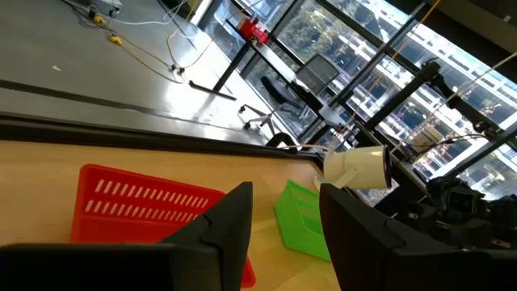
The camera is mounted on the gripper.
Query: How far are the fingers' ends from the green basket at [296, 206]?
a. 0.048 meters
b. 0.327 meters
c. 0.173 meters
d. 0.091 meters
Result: b
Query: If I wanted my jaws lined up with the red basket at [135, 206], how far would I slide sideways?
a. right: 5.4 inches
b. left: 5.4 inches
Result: b
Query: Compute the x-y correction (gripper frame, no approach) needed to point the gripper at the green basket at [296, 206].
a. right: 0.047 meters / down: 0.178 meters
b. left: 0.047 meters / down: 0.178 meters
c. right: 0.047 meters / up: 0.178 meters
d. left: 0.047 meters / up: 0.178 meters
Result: a
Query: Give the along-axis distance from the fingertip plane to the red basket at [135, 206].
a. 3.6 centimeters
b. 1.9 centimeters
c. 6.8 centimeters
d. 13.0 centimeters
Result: d
